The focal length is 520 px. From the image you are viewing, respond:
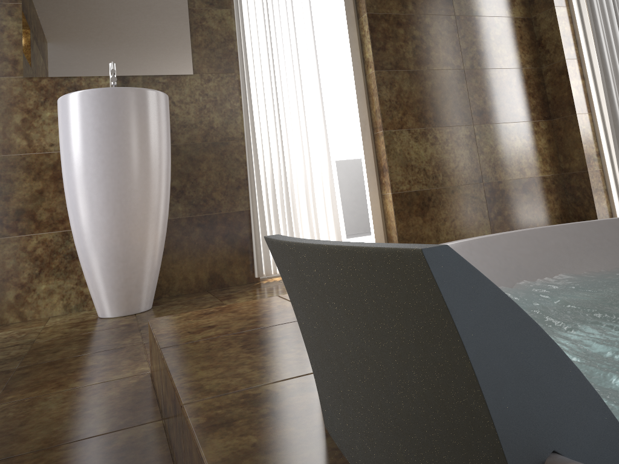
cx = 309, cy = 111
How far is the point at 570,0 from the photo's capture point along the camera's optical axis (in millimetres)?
3429

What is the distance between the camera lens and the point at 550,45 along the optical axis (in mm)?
3437

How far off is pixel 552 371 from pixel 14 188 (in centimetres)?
247

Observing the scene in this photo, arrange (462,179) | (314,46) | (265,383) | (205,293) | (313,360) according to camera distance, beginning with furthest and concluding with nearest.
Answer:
(462,179) → (314,46) → (205,293) → (265,383) → (313,360)

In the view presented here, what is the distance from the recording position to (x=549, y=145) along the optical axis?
3406mm

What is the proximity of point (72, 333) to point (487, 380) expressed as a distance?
191cm

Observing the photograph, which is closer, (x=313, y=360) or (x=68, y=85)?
(x=313, y=360)

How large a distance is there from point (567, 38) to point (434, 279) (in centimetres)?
352

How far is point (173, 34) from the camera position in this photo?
2.67 m

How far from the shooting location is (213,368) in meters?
0.82

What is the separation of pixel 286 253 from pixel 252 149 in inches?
87.9

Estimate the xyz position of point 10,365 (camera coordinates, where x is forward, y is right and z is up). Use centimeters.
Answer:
(148, -85, -72)

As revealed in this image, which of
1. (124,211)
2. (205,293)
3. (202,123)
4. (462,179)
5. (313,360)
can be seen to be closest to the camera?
(313,360)

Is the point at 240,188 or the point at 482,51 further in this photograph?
the point at 482,51

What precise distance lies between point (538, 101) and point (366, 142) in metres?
1.27

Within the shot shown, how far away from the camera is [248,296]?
2200 millimetres

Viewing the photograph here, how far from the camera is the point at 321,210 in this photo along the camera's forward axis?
109 inches

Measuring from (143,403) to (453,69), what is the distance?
2664 millimetres

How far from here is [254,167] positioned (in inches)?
106

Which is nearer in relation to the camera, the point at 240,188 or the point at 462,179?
the point at 240,188

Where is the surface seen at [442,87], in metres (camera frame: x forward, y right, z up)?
(3.20, 0.82, 0.15)

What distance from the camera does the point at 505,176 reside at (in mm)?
3237

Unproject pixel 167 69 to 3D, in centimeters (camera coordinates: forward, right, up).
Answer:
(263, -72, 21)
